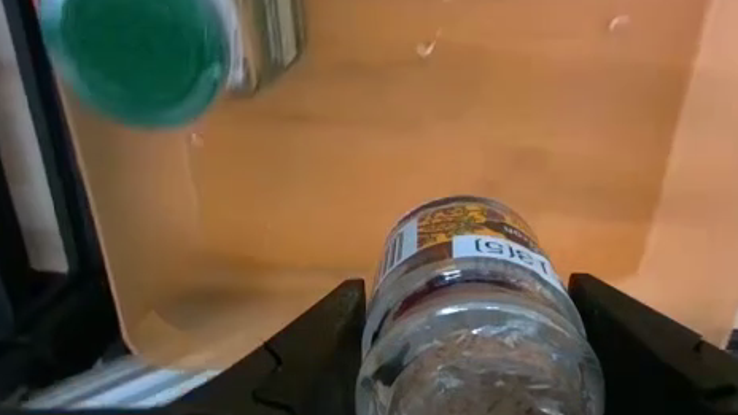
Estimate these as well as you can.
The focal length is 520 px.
**Question:** Is point (482, 104) nearer to the camera than the green lid seen at (140, 34), or the other way round?
**Answer:** the green lid seen at (140, 34)

**Question:** How far from point (336, 185) is the green lid seen at (140, 34) in metres?
**Answer:** 0.14m

**Question:** Let me know whether the shallow orange plastic tray seen at (539, 93) is farther from the camera than 0.1m. Yes or no?
**Answer:** yes

**Question:** depth from camera for the printed label seen at (503, 252)
Use metres.
**Answer:** 0.09m

**Question:** Estimate the distance between the camera and point (516, 209). Use metres.
**Answer:** 0.25m

